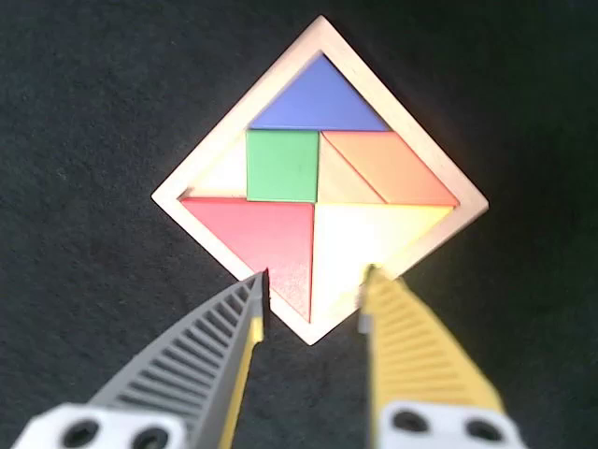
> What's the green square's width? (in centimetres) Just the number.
3.5
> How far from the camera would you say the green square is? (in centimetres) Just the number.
21.1
